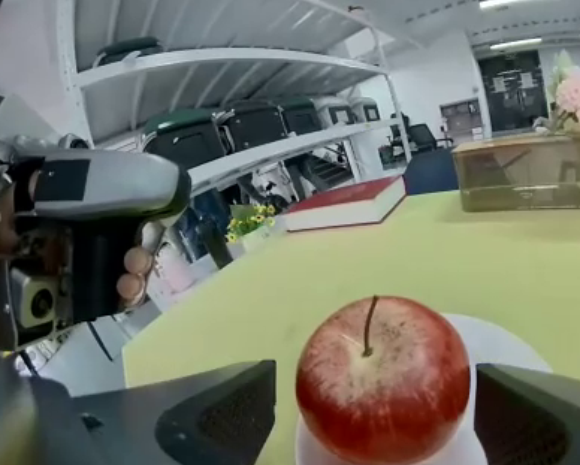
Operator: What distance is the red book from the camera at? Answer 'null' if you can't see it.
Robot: 45.1 cm.
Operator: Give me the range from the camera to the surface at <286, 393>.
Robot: 15.9 cm.
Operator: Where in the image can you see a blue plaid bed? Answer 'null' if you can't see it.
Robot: null
